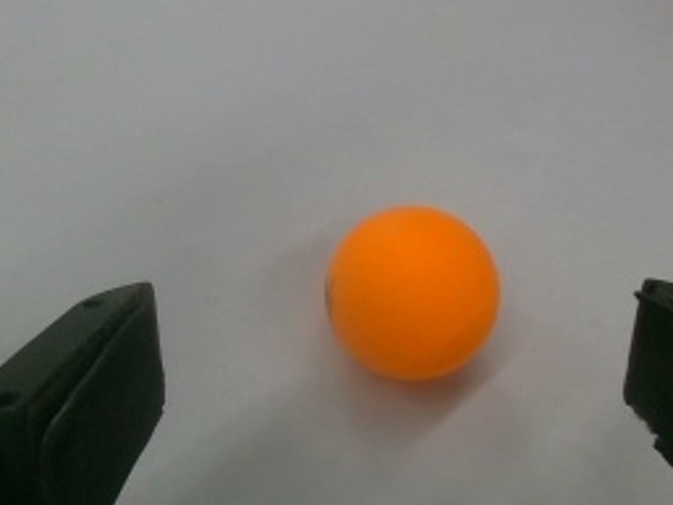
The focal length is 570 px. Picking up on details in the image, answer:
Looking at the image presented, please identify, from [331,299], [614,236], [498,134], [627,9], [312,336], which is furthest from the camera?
[627,9]

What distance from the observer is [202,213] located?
0.551 ft

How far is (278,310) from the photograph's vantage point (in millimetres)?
152

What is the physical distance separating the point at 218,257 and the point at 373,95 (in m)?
0.085

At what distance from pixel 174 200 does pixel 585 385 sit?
12.6 cm

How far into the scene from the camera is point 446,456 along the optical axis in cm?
13.3

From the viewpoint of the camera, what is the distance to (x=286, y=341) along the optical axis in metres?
0.146

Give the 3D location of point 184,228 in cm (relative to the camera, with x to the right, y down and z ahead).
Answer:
(-4.4, -0.7, 16.4)

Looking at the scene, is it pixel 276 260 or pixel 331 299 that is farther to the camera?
pixel 276 260

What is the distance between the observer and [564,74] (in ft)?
0.720

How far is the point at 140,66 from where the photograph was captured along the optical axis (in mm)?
200

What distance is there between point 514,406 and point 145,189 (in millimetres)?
121

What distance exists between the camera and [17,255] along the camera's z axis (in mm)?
154

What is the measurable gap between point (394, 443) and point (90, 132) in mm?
133

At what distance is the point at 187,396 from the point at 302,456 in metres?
0.031

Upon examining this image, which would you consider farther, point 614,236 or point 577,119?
point 577,119

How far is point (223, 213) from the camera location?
0.168 metres

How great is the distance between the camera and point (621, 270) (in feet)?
0.553

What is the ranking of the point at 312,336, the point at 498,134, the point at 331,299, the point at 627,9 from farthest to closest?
the point at 627,9
the point at 498,134
the point at 312,336
the point at 331,299

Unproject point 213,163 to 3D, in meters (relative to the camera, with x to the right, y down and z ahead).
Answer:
(-0.038, -0.028, 0.179)

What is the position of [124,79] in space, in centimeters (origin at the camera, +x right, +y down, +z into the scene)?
(-7.2, -5.9, 19.6)

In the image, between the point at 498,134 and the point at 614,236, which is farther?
the point at 498,134

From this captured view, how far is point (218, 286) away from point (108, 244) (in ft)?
0.111
